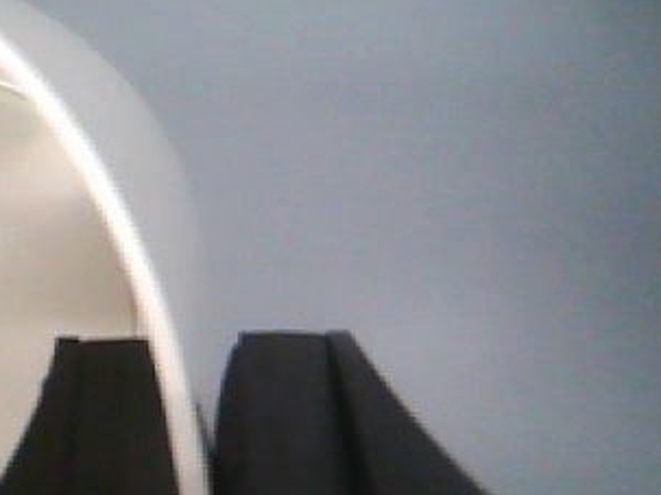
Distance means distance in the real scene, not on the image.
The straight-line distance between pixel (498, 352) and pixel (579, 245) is 147 millimeters.
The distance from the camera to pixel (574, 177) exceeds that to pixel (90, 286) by 940 millimeters.
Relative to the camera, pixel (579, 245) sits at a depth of 1111 millimeters.
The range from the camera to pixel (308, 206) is 1279 millimeters.
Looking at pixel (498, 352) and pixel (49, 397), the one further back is pixel (498, 352).
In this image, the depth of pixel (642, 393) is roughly 1122 millimeters.
